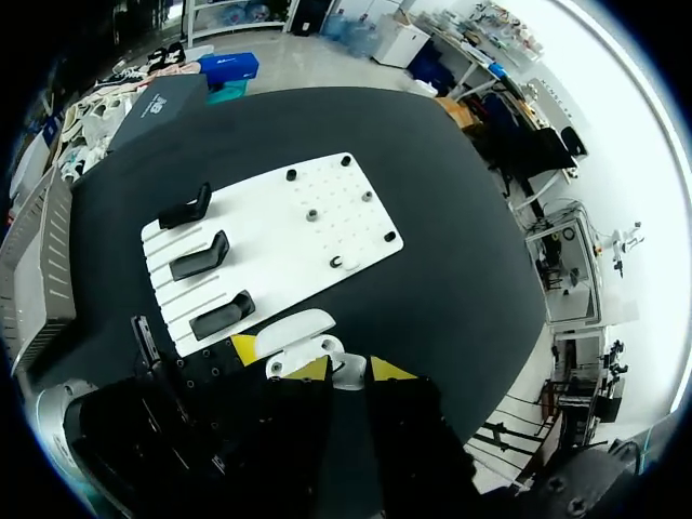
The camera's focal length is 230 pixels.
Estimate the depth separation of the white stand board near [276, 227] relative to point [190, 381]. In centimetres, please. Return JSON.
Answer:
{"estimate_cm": 13.9}
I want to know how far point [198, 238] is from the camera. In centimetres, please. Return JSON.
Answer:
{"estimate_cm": 20.6}
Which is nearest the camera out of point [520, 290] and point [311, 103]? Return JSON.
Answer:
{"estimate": "point [311, 103]"}
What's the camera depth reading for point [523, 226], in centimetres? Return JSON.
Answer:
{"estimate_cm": 191.1}
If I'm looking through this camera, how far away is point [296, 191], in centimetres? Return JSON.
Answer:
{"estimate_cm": 25.7}
